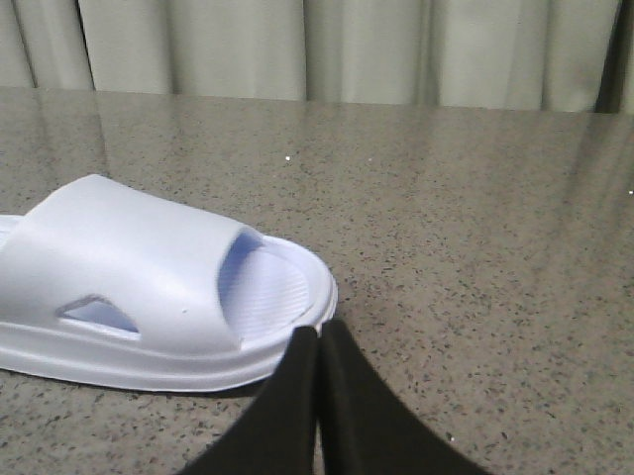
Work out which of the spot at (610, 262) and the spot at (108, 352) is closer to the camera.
Closer: the spot at (108, 352)
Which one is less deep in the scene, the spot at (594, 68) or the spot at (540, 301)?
The spot at (540, 301) sits closer.
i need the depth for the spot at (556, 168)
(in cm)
42.8 cm.
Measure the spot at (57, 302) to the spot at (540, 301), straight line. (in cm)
Straight line: 22.5 cm.
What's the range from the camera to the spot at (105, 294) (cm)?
Around 18.3 cm.
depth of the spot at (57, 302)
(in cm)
Looks like 18.4 cm.
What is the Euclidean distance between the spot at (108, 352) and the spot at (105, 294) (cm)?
Just about 2.3 cm.
